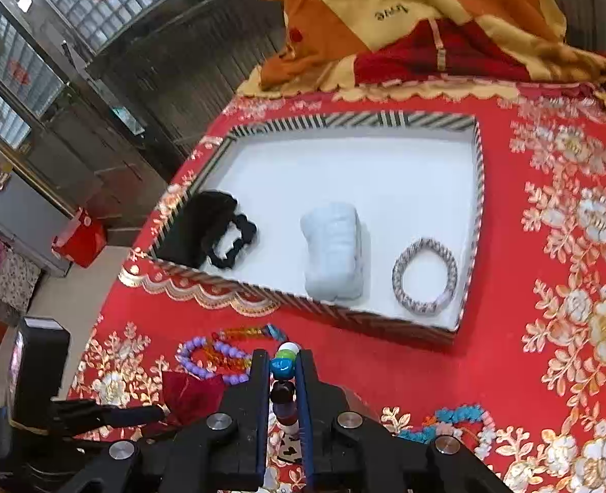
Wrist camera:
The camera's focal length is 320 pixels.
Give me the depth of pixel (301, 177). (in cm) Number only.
36.0
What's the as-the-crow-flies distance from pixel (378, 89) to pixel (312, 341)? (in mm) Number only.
368
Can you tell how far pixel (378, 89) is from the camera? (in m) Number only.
0.417
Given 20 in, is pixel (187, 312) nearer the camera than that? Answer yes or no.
Yes.
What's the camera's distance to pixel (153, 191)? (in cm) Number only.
141.1
